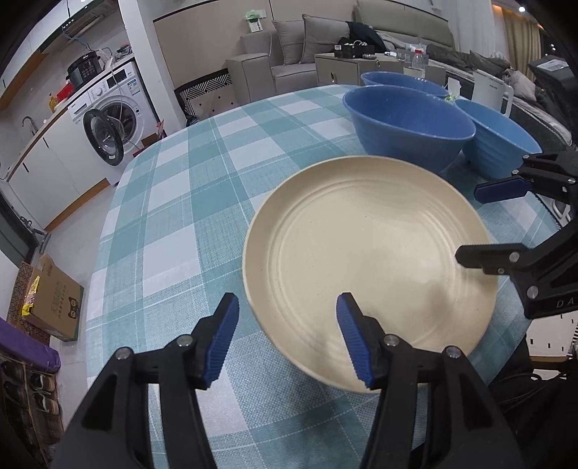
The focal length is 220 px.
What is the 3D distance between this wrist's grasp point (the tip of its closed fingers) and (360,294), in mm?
60

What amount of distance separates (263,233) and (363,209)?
0.305 ft

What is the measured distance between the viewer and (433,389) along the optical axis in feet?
0.18

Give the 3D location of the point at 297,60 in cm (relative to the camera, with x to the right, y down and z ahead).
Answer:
(8.3, -152.9, 142.1)

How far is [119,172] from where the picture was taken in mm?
1320

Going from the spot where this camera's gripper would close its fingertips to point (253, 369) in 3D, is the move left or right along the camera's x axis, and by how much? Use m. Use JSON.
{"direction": "left", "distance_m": 0.025}

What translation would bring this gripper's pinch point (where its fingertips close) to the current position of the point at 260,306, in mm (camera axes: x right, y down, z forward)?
(-17, 8, 7)

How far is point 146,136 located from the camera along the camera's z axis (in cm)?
126.4

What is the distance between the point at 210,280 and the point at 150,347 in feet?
0.30

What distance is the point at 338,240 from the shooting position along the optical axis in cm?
18.1

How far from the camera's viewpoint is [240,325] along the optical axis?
16.8cm

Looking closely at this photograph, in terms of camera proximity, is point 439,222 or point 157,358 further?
point 439,222

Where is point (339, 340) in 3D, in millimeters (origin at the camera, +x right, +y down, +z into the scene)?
(35, 68, 136)

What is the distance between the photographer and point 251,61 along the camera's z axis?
40.01 inches

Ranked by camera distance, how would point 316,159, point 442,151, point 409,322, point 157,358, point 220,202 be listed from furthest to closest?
point 316,159 > point 220,202 > point 442,151 > point 409,322 > point 157,358

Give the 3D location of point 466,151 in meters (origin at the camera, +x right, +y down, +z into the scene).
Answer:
(0.263, -0.130, 0.225)

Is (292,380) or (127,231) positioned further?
(127,231)

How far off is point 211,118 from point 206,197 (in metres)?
0.35

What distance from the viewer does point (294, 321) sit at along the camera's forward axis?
145 millimetres

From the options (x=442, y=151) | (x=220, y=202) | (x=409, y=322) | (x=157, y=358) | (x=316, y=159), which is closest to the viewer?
(x=157, y=358)

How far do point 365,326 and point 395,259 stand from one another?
0.10 metres

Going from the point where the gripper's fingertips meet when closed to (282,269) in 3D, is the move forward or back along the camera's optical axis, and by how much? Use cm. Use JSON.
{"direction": "forward", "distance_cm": 3.9}

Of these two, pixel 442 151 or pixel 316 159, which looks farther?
pixel 316 159

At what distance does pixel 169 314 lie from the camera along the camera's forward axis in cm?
18.1

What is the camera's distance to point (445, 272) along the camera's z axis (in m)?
0.15

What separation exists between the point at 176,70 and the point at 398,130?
2.18m

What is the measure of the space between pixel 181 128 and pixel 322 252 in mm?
1708
